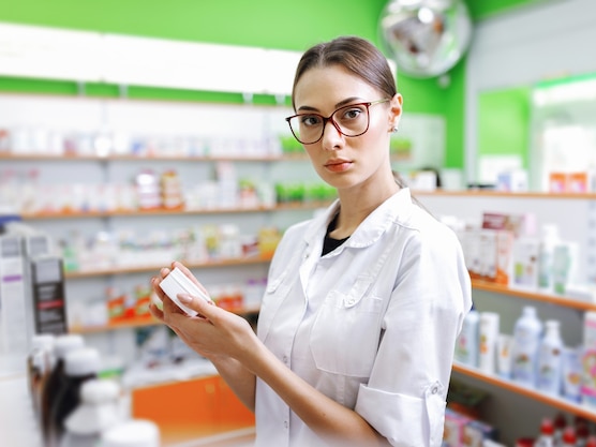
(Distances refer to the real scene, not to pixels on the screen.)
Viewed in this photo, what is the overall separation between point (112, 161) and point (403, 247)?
4.30 meters

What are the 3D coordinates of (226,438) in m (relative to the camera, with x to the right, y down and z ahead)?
(-0.56, 1.69, 4.43)

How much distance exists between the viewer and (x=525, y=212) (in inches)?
125

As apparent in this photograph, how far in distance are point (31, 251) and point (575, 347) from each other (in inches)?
104

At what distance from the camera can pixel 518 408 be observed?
129 inches

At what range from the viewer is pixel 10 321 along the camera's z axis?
199 centimetres

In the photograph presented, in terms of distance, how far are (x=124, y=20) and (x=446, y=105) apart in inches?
146

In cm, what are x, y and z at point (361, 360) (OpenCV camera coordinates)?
(13, 27, 110)

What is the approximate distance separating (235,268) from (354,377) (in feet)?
14.6

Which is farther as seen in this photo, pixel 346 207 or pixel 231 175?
pixel 231 175

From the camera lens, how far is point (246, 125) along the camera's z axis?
5.49m

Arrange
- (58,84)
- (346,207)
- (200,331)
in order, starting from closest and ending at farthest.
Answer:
(200,331) < (346,207) < (58,84)

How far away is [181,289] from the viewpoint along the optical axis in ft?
3.39

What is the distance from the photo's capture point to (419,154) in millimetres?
6539

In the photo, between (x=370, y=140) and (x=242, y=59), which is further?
(x=242, y=59)

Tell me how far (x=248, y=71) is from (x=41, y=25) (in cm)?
183

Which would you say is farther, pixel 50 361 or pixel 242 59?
pixel 242 59

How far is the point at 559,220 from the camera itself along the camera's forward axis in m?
3.01

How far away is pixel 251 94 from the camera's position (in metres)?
5.51

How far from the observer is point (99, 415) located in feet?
2.18

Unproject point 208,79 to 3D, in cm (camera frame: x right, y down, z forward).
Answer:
(-84, -134, 528)

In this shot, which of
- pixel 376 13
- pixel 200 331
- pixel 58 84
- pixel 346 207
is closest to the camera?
pixel 200 331

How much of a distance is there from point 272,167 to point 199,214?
2.91ft
